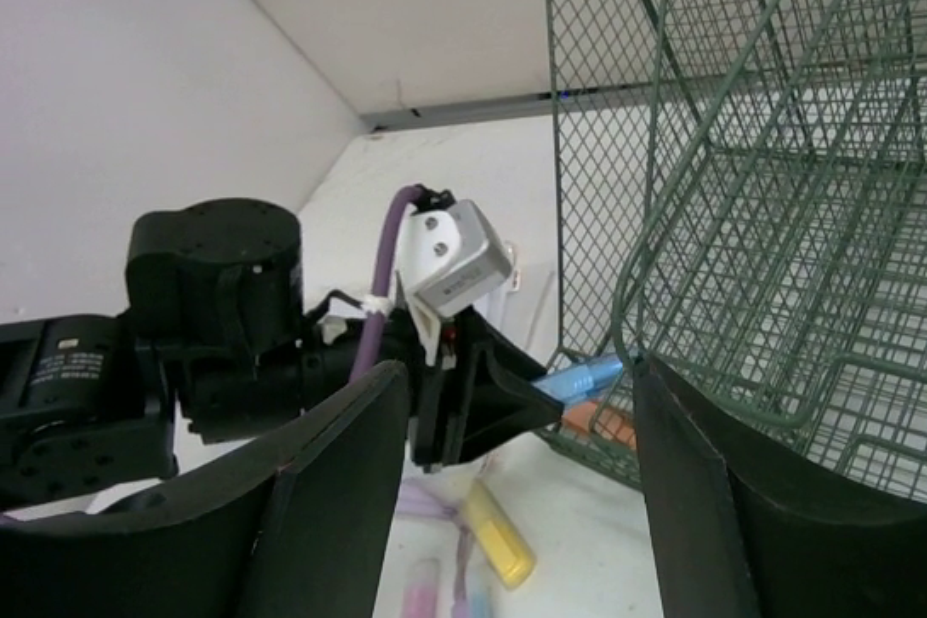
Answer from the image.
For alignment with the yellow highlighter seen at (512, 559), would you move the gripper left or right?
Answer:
Left.
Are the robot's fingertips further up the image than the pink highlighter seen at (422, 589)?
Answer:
Yes.
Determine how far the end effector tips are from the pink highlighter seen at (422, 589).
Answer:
Around 38.4 cm.
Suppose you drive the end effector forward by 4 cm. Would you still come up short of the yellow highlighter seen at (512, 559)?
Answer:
Yes.
